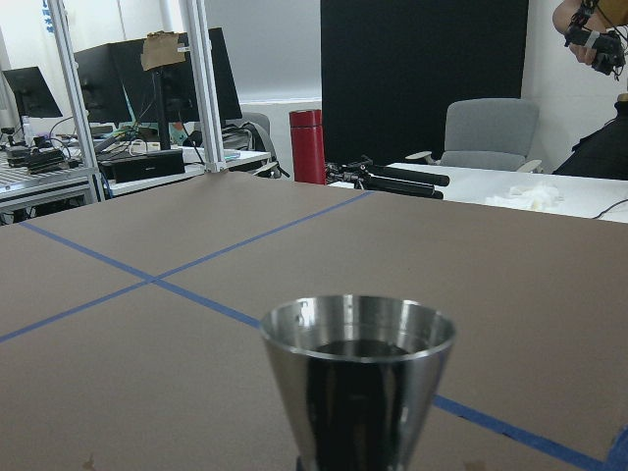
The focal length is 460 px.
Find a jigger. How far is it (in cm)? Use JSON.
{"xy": [358, 360], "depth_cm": 15.4}
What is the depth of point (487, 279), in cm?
41.5
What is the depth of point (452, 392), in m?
0.275
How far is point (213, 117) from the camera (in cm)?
92.0
